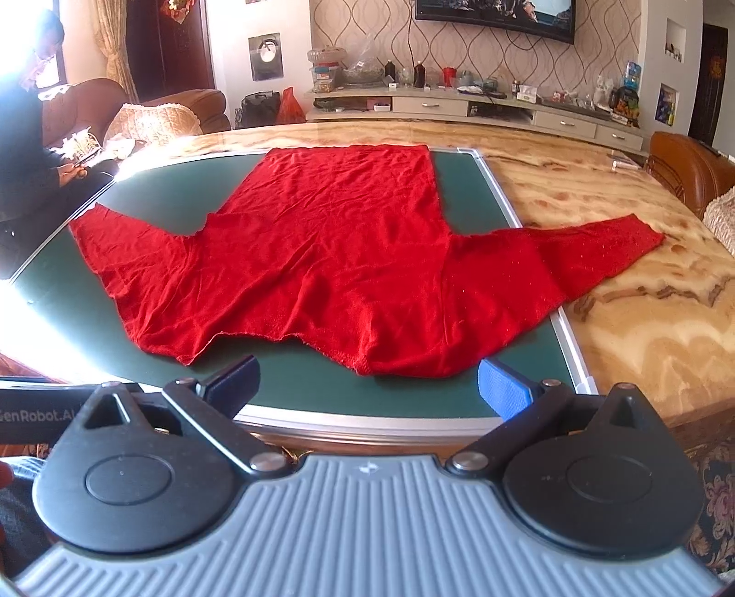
Operator: How much distance separates the camera from the spot at (484, 79)? [cm] Digits only.
Robot: 197.4
Operator: How much distance separates the camera from the spot at (179, 413)? [cm] Digits only.
Robot: 7.3
Operator: How much distance separates the camera from the spot at (262, 509)? [cm] Digits only.
Robot: 4.5
Operator: How much distance separates the camera from the spot at (474, 246)? [cm] Digits only.
Robot: 38.1
Operator: How much distance separates the camera from the spot at (317, 46)? [cm] Digits only.
Robot: 194.1
Operator: How much distance separates the camera from the spot at (159, 292)? [cm] Digits only.
Robot: 34.1
Operator: Checking: how far is the spot at (126, 56) from my camera right now? [cm] Digits only.
Robot: 186.3
